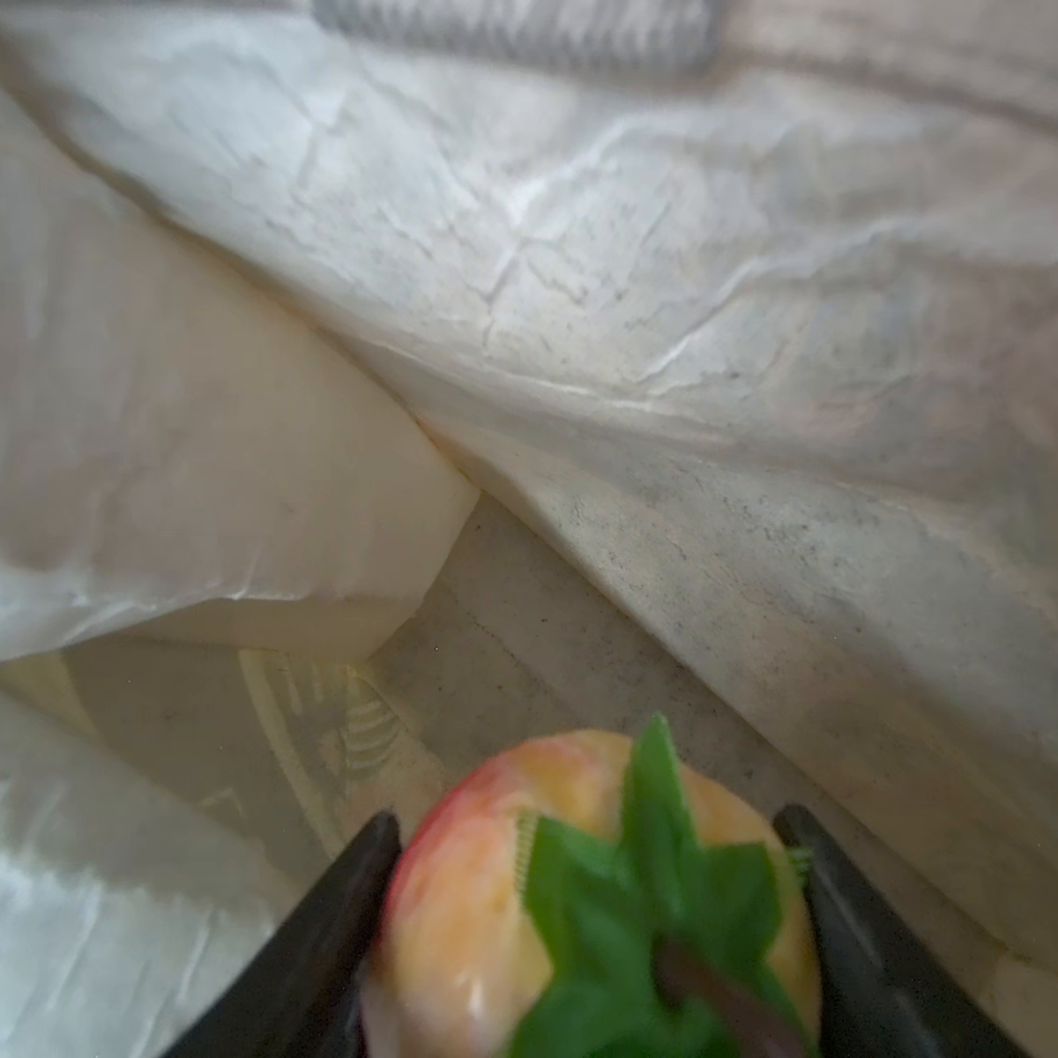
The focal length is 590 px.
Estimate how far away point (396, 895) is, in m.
0.071
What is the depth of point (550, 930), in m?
0.061
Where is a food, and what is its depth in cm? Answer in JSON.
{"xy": [526, 850], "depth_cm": 6.5}
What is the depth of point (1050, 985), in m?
0.202
